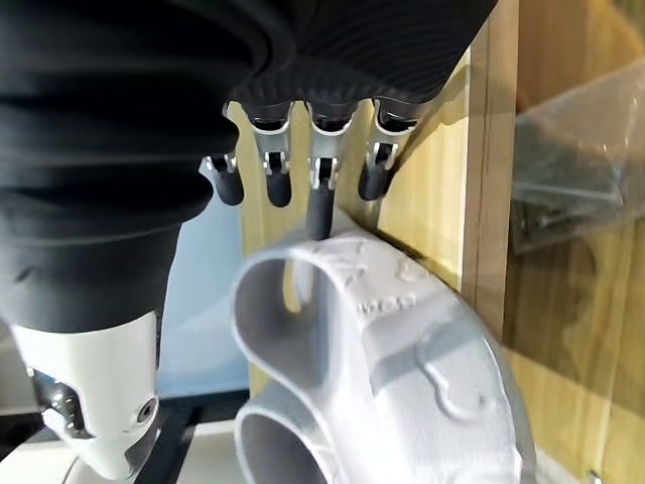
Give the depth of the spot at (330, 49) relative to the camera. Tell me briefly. Looks like 5.7 centimetres.
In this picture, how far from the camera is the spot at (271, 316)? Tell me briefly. Close to 15.3 centimetres.
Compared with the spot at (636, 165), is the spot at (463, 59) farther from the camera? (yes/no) no
